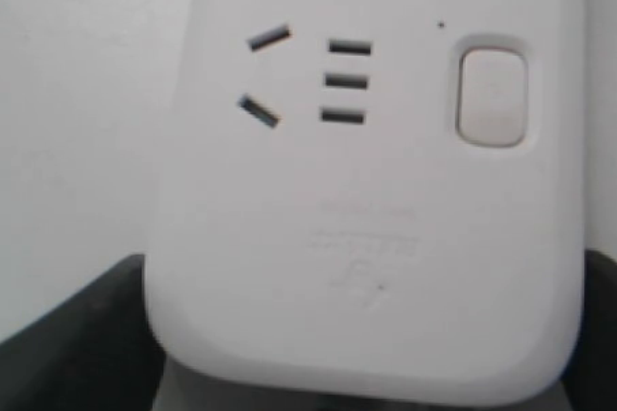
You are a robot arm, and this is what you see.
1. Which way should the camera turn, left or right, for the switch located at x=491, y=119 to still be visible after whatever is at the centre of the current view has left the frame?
right
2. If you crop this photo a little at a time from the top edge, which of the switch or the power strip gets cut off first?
the switch
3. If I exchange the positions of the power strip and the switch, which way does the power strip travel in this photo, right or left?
right
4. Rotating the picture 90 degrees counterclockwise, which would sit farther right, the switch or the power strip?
the power strip
